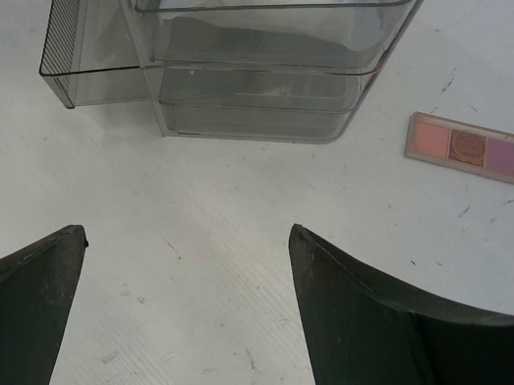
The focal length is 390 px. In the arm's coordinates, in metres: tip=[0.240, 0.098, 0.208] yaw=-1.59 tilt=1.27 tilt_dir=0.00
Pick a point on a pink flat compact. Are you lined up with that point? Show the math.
Pink flat compact: pixel (463, 144)
Going straight down, the gripper lands at: (203, 298)
Gap right in the picture ≈ 0.242 m
Gap up in the picture ≈ 0.138 m
Picture right, in the arm's axes = (cos(yaw), sin(yaw)) = (cos(-1.59), sin(-1.59)) = (-0.019, -1.000)
Picture up, in the arm's axes = (-sin(yaw), cos(yaw)) = (1.000, -0.019)
Move = gap right × picture right + gap up × picture up = 0.242 × (-0.019, -1.000) + 0.138 × (1.000, -0.019) = (0.133, -0.245) m
Goal = tip + move = (0.240, 0.098) + (0.133, -0.245) = (0.373, -0.147) m
Distance to move = √(0.133² + (-0.245)²) = 0.279 m
Lined up (within 0.02 m)? 0.279 ≥ 0.02, so no
